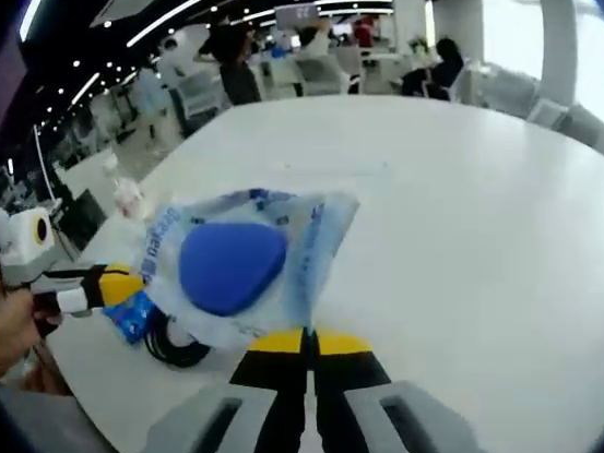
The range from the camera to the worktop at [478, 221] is two hundred eighty-one millimetres.
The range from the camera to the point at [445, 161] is four hundred two millimetres.
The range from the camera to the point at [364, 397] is fifty-one millimetres.
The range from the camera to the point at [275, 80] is four thousand two hundred twenty-four millimetres.
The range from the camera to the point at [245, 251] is one hundred sixty-seven millimetres.
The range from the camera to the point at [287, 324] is one hundred twenty-seven millimetres.
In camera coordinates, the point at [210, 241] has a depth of one hundred eighty-nine millimetres.
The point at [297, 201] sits one hundred sixty-seven millimetres from the camera.
